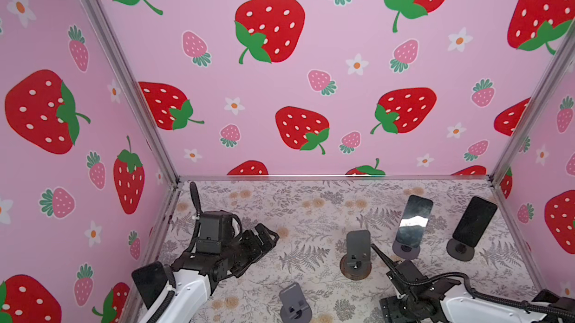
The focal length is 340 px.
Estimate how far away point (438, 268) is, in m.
1.001
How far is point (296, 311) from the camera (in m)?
0.863
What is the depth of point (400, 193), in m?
1.196
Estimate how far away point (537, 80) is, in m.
0.989
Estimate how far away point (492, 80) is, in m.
0.987
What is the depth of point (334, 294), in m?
0.951
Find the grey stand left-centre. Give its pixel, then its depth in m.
(296, 313), 0.859 m
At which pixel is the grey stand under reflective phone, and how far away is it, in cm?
(405, 251), 103.9 cm
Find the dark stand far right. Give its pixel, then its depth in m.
(461, 251), 1.038 m
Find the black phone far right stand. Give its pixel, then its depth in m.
(478, 214), 0.934 m
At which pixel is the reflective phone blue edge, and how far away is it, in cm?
(413, 230), 97.3 cm
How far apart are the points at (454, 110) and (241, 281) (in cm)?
83.6
